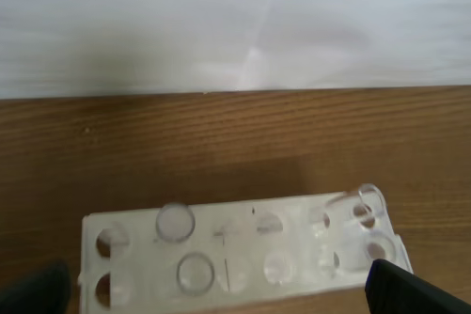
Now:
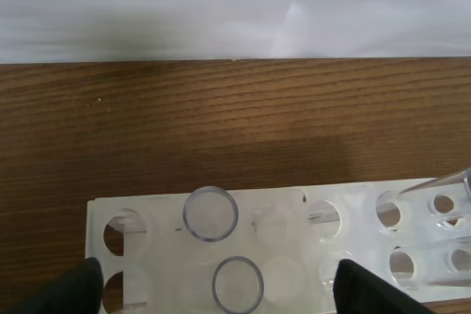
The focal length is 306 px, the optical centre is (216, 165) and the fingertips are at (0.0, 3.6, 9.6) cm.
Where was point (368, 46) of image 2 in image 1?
[320, 79]
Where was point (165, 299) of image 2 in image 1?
[144, 293]
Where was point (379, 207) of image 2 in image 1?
[311, 216]
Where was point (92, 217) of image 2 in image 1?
[87, 229]
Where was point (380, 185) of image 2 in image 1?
[311, 199]
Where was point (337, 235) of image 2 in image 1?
[280, 238]
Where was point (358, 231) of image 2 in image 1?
[295, 235]
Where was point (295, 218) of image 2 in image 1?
[246, 226]
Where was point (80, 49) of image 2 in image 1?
[68, 86]
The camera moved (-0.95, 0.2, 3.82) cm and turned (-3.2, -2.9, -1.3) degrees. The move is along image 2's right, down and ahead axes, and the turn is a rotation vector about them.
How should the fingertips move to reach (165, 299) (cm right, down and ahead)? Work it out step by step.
Match in image 1: (144, 293)
Lens distortion: small
Corrected for the turn = (144, 293) rotated by (3.2, 2.9, 1.3) degrees = (159, 271)
Parallax in y = 271 − 299 = -28 px
Pixels from centre = 271 − 165 = 106 px
Depth = (focal length × move down − pixels from centre × move ahead) ÷ parallax = (306 × 0.2 − 106 × 3.82) ÷ (-28) = (61.2 − 404.92) ÷ (-28) = -343.72 ÷ (-28) = 12.3 cm
Right of the camera = (x − centre x) × depth ÷ focal length = (165 − 216) × 12.3 ÷ 306 = -2.1 cm
Down from the camera = (y − centre y) × depth ÷ focal length = (299 − 165) × 12.3 ÷ 306 = 5.4 cm
Offset = (right, down, depth) − fingertips = (-2.1, 5.4, 12.3) − (0.0, 3.6, 9.6) = (-2.1, 1.8, 2.7) cm
Between the fingers? no
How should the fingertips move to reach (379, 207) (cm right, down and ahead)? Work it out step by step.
Match in image 1: (311, 216)
Lens distortion: small
Corrected for the turn = (311, 216) rotated by (3.2, 2.9, 1.3) degrees = (326, 202)
Parallax in x = 326 − 379 = -53 px
Pixels from centre = 326 − 216 = 110 px
Depth = (focal length × move right − pixels from centre × move ahead) ÷ parallax = (306 × (-0.95) − 110 × 3.82) ÷ (-53) = (-290.7 − 420.2) ÷ (-53) = -710.9 ÷ (-53) = 13.4 cm
Right of the camera = (x − centre x) × depth ÷ focal length = (379 − 216) × 13.4 ÷ 306 = 7.1 cm
Down from the camera = (y − centre y) × depth ÷ focal length = (207 − 165) × 13.4 ÷ 306 = 1.8 cm
Offset = (right, down, depth) − fingertips = (7.1, 1.8, 13.4) − (0.0, 3.6, 9.6) = (7.1, -1.8, 3.8) cm
Between the fingers? no
